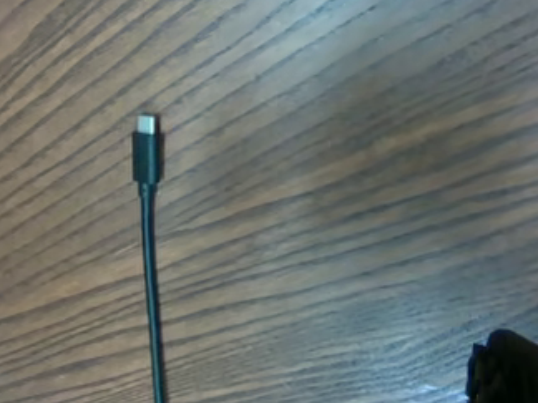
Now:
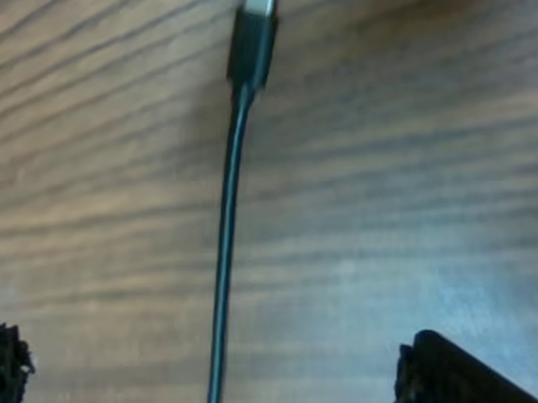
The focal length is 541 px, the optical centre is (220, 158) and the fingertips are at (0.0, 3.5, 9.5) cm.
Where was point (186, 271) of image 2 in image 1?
[130, 335]
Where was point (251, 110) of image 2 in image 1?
[155, 200]
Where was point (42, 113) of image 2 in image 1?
[12, 224]
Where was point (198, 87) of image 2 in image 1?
[119, 189]
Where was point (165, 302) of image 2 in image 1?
[117, 367]
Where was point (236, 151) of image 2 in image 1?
[148, 230]
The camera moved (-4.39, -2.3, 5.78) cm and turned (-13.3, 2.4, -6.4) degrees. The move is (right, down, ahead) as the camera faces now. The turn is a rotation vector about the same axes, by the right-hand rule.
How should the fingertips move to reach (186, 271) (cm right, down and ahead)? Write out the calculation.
Same point in image 1: (130, 335)
Lens distortion: small
Without the rotation = (130, 335) rotated by (13.3, -2.4, 6.4) degrees = (99, 193)
Shift in x = 99 - 186 = -87 px
Pixels from centre = 99 - 220 = -121 px
Depth = (focal length * move right - pixels from centre * move ahead) / shift = (541 * (-4.39) - (-121) * 5.78) / (-87) = (-2374.99 - (-699.38)) / (-87) = -1675.61 / (-87) = 19.3 cm
Right of the camera = (x - centre x) * depth / focal length = (186 - 220) * 19.3 / 541 = -1.2 cm
Down from the camera = (y - centre y) * depth / focal length = (271 - 158) * 19.3 / 541 = 4.0 cm
Offset = (right, down, depth) - fingertips = (-1.2, 4.0, 19.3) - (0.0, 3.5, 9.5) = (-1.2, 0.5, 9.8) cm
Would closing now pinch that exact spot? no
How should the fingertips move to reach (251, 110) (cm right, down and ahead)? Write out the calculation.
Same point in image 1: (155, 200)
Lens distortion: small
Without the rotation = (155, 200) rotated by (13.3, -2.4, 6.4) degrees = (134, 65)
Shift in x = 134 - 251 = -117 px
Pixels from centre = 134 - 220 = -86 px
Depth = (focal length * move right - pixels from centre * move ahead) / shift = (541 * (-4.39) - (-86) * 5.78) / (-117) = (-2374.99 - (-497.08)) / (-117) = -1877.91 / (-117) = 16.1 cm
Right of the camera = (x - centre x) * depth / focal length = (251 - 220) * 16.1 / 541 = 0.9 cm
Down from the camera = (y - centre y) * depth / focal length = (110 - 158) * 16.1 / 541 = -1.4 cm
Offset = (right, down, depth) - fingertips = (0.9, -1.4, 16.1) - (0.0, 3.5, 9.5) = (0.9, -4.9, 6.6) cm
Would closing now pinch that exact spot? no
